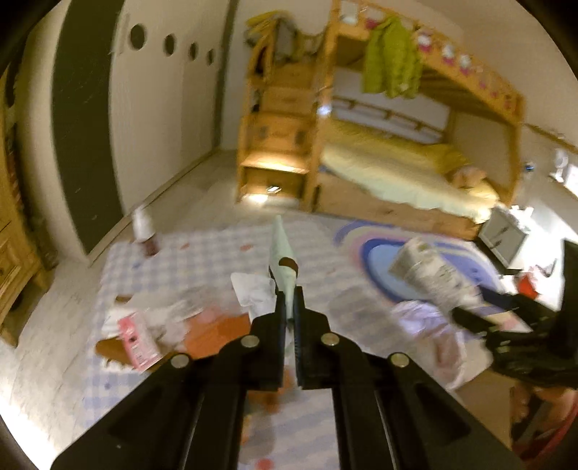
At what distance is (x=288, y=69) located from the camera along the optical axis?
166.3 cm

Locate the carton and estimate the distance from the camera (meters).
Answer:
(430, 278), 0.171 meters

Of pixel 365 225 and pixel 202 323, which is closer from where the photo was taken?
pixel 202 323

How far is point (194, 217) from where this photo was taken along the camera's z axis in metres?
1.23

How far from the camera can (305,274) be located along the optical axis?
1.187ft

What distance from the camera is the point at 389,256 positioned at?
1150 millimetres

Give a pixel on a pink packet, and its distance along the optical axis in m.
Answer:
(139,340), 0.193 m

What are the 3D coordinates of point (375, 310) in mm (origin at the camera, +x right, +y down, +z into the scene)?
(134, 101, 315)

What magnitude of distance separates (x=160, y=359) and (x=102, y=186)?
106.6cm

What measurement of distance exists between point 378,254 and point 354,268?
2.766 ft

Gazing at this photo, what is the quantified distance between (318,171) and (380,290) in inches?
29.74

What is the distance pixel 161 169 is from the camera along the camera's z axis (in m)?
1.34

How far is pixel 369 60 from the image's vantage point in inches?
36.33

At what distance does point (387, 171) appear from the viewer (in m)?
1.29

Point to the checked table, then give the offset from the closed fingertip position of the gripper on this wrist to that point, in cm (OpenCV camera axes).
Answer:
[216, 246], offset (-12.9, -3.2, 26.0)

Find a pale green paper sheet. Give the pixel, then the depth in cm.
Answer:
(283, 253), 14.0 cm

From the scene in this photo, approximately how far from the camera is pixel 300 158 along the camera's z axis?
146.0cm

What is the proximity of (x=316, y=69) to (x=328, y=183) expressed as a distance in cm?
136.7

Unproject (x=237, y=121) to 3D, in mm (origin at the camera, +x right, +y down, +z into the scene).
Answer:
(-609, -1466, 2313)

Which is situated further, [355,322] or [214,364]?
[355,322]
